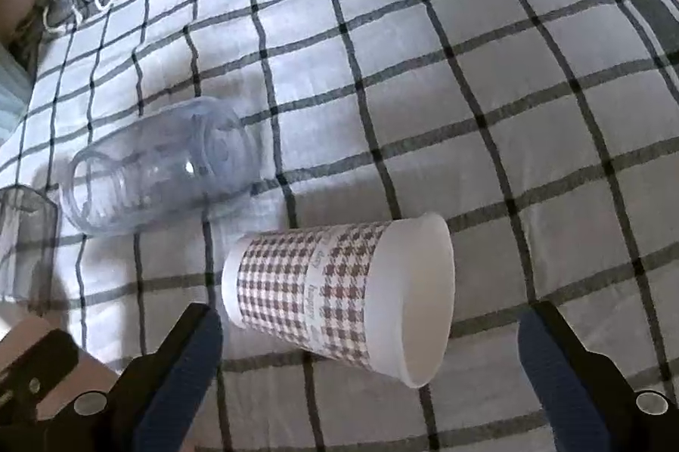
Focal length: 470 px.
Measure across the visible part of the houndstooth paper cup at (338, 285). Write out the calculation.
Physical size ≈ 5.7 cm
Edge pixels: (332, 225), (348, 364)
Size in pixels = √((348 - 332)² + (364 - 225)²) = 140 px
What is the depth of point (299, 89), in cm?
29.4
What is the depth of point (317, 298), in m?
0.174
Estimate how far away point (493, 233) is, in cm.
22.4
